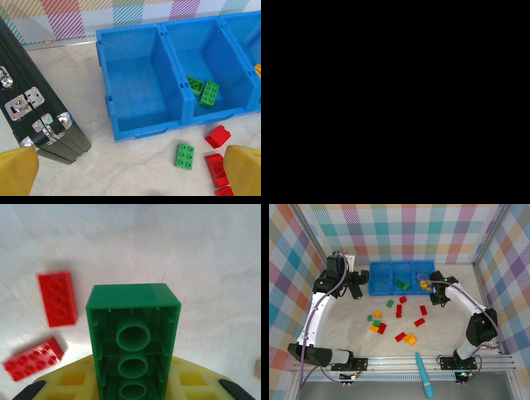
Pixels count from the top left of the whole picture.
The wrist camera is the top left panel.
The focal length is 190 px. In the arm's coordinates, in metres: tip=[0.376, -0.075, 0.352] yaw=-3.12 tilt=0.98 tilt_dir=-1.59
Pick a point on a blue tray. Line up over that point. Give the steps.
Blue tray: pixel (148, 132)
Going straight down, the gripper lands at: (119, 184)
Offset right in the picture ≈ 0.056 m
Offset up in the picture ≈ 0.093 m
Picture right, in the arm's axes = (cos(yaw), sin(yaw)) = (cos(-3.12), sin(-3.12)) = (-1.000, -0.022)
Picture up, in the arm's axes = (-sin(yaw), cos(yaw)) = (0.022, -1.000)
Move = offset right × picture right + offset up × picture up = 0.056 × (-1.000, -0.022) + 0.093 × (0.022, -1.000) = (-0.054, -0.094) m
Goal = tip + move = (0.376, -0.075) + (-0.054, -0.094) = (0.322, -0.169) m
Length of the move = √((-0.054)² + (-0.094)²) = 0.108 m
Lined up before the move (within 0.02 m)? 0.108 ≥ 0.02, so no
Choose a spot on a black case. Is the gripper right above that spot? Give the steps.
Black case: pixel (23, 90)
Going straight down, the gripper lands at: (119, 184)
Offset right in the picture ≈ -0.125 m
Offset up in the picture ≈ 0.096 m
Picture right, in the arm's axes = (cos(yaw), sin(yaw)) = (cos(-3.12), sin(-3.12)) = (-1.000, -0.022)
Picture up, in the arm's axes = (-sin(yaw), cos(yaw)) = (0.022, -1.000)
Move = offset right × picture right + offset up × picture up = -0.125 × (-1.000, -0.022) + 0.096 × (0.022, -1.000) = (0.127, -0.093) m
Goal = tip + move = (0.376, -0.075) + (0.127, -0.093) = (0.503, -0.168) m
Length of the move = √(0.127² + (-0.093)²) = 0.157 m
Lined up (within 0.02 m)? 0.157 ≥ 0.02, so no
